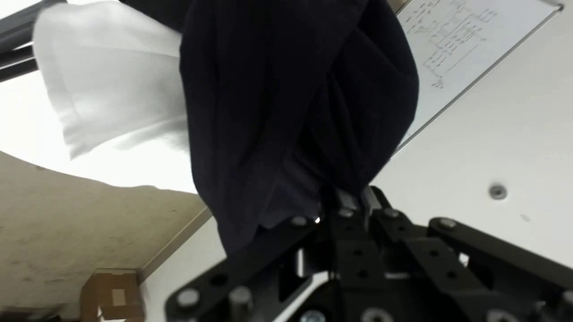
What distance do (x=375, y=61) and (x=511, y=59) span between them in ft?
3.665

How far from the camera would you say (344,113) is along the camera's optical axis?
5.87 inches

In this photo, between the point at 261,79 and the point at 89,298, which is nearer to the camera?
the point at 261,79

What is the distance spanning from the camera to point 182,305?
0.082 meters

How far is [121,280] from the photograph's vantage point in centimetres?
209.6

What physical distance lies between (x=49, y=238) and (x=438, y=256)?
2.139 metres

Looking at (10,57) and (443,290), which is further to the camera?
(10,57)

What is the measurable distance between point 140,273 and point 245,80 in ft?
7.846

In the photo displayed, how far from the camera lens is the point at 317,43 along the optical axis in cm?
13.8

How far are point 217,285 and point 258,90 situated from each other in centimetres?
9.2

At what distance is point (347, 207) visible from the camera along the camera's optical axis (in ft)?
0.447

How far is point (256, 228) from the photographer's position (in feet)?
0.550

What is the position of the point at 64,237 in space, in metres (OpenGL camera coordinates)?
(-1.205, -0.405, -1.772)

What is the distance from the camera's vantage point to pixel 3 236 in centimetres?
164.7

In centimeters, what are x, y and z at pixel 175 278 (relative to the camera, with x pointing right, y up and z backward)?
(-67.1, -69.6, -196.0)

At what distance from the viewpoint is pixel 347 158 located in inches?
6.00

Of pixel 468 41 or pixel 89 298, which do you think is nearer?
pixel 468 41

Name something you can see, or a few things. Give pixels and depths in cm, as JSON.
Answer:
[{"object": "brown cardboard box", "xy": [112, 295], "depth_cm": 199.7}]
